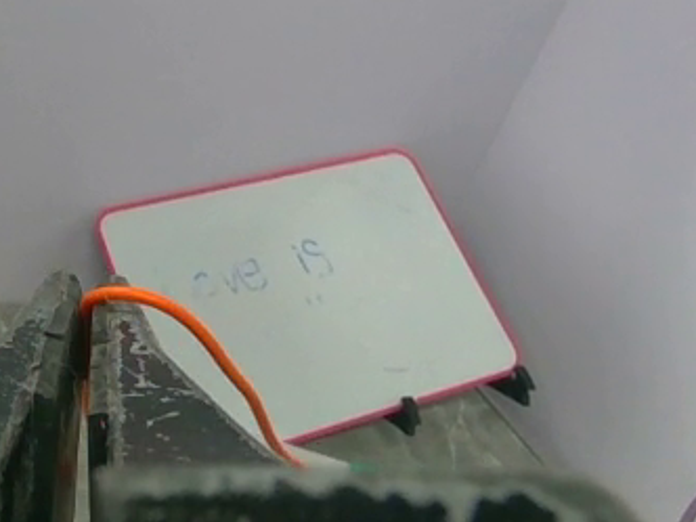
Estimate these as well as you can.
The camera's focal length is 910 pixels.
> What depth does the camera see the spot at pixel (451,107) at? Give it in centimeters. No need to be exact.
roughly 116 centimeters
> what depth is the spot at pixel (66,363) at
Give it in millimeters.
roughly 101 millimeters
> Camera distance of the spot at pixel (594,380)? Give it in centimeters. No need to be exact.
roughly 114 centimeters
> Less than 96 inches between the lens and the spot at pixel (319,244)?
yes
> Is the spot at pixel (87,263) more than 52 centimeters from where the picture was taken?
yes
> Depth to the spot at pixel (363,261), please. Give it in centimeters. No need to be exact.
roughly 107 centimeters
